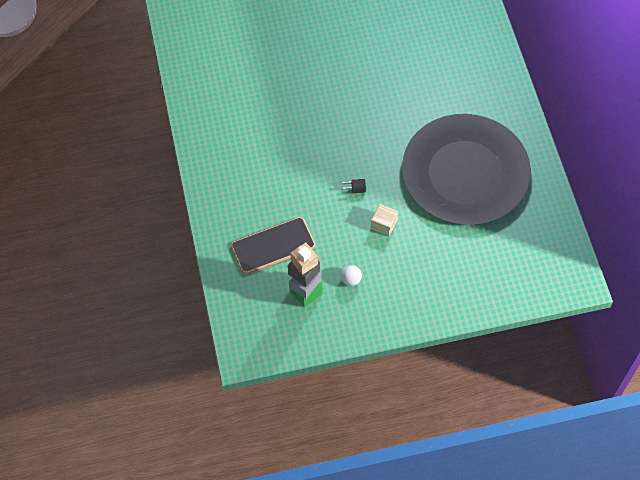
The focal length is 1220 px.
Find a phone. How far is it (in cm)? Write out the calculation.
Position in the image: (271, 245)
Endpoints: (237, 259), (308, 232)
Apparent size = √((308 - 237)² + (259 - 232)²) = 76 px
Physical size ≈ 15.0 cm
Distance from the camera = focal length · physical size / apparent size = 1220 · 15.0 / 76 = 240.8 cm
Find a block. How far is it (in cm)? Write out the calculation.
Position in the image: (384, 220)
Endpoints: (379, 232), (388, 208)
Apparent size = √((388 - 379)² + (232 - 208)²) = 26 px
Physical size ≈ 5.1 cm
Distance from the camera = focal length · physical size / apparent size = 1220 · 5.1 / 26 = 239.3 cm
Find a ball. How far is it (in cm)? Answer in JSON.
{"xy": [351, 275], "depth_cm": 232.4}
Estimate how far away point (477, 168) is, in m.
2.47
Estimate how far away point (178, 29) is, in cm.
264.0
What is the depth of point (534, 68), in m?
2.95
